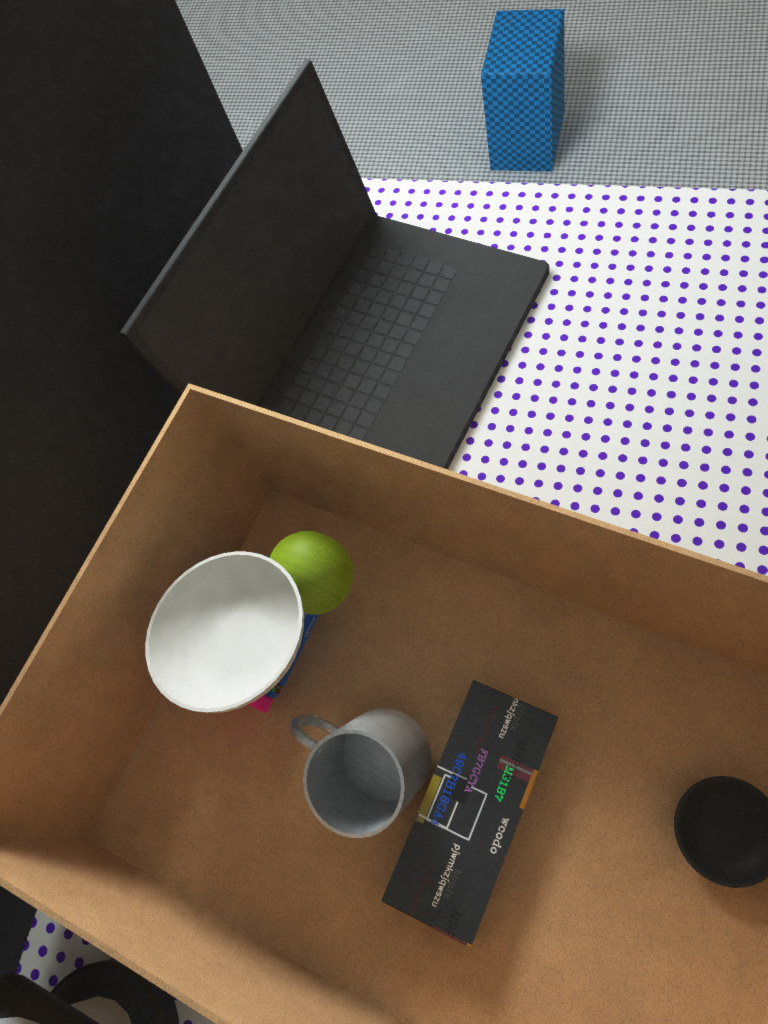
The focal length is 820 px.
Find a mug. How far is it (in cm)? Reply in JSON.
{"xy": [363, 769], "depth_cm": 75.2}
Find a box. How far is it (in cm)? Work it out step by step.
Position in the image: (470, 813)
Opposite edges: (426, 923), (519, 700)
Apparent span = sqrt((519 - 426)**2 + (923 - 700)**2) = 242 px
Physical span ~ 19.8 cm
Distance = focal length * physical span / apparent span = 820 * 19.8 / 242 = 67.1 cm
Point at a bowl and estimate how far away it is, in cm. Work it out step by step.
Position in the image: (724, 831)
Opposite edges: (721, 776), (721, 884)
Apparent span = 884 - 776 = 108 px
Physical span ~ 8.3 cm
Distance = focal length * physical span / apparent span = 820 * 8.3 / 108 = 63.0 cm
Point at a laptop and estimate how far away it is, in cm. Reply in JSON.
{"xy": [332, 296], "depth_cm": 97.2}
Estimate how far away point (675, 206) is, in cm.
93.9
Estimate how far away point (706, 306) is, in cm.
88.2
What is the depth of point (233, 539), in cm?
85.6
